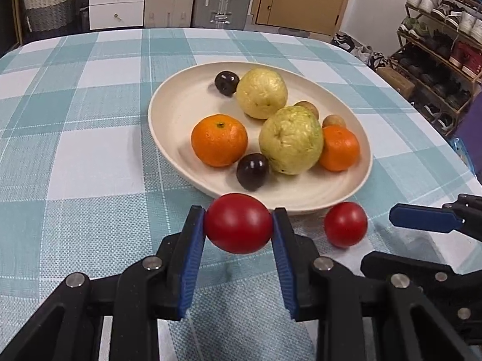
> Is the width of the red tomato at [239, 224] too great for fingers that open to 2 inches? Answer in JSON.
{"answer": false}
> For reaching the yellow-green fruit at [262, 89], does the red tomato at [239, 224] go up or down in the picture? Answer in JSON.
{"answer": "up"}
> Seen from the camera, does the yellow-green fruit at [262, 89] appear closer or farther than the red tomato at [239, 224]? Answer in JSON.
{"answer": "farther"}
